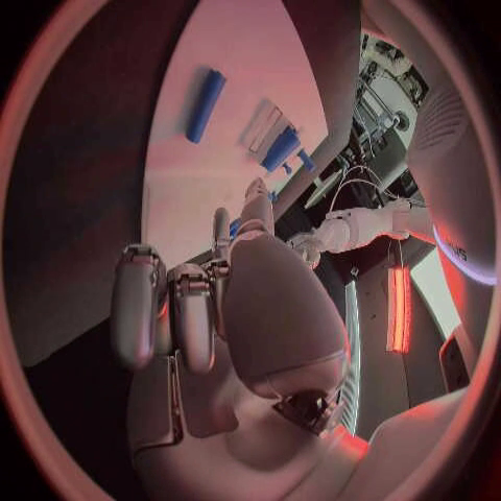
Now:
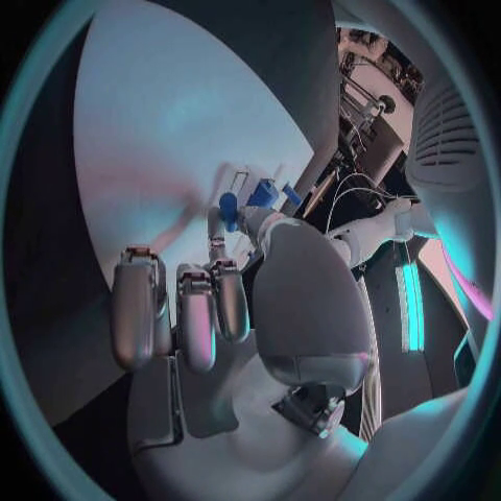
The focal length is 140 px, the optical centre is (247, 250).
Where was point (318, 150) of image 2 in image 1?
[332, 133]
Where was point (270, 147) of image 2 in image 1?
[298, 105]
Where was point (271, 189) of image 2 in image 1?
[296, 135]
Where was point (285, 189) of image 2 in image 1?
[301, 154]
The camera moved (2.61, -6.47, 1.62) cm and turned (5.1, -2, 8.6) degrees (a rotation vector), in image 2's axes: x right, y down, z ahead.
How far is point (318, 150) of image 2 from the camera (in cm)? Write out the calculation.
Same point in image 1: (332, 133)
Lens distortion: too large to triangulate
Estimated depth ≈ 31.1 cm
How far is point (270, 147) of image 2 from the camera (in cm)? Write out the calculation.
Same point in image 1: (298, 105)
Lens distortion: too large to triangulate
Estimated depth ≈ 14.9 cm
